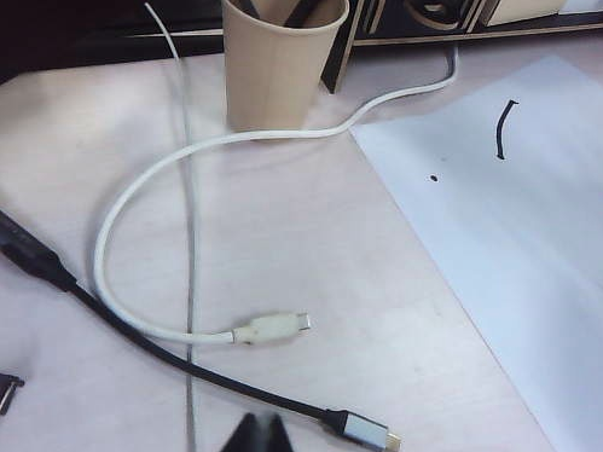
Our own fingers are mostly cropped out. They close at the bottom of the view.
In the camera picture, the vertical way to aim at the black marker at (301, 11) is up.
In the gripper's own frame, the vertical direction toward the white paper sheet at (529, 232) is down.
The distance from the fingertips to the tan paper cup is 25.0 centimeters.
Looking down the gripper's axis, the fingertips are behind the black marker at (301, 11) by 28.6 centimeters.
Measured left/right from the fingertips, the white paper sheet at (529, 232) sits 14.6 centimeters right.
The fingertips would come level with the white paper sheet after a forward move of 24.8 centimeters.
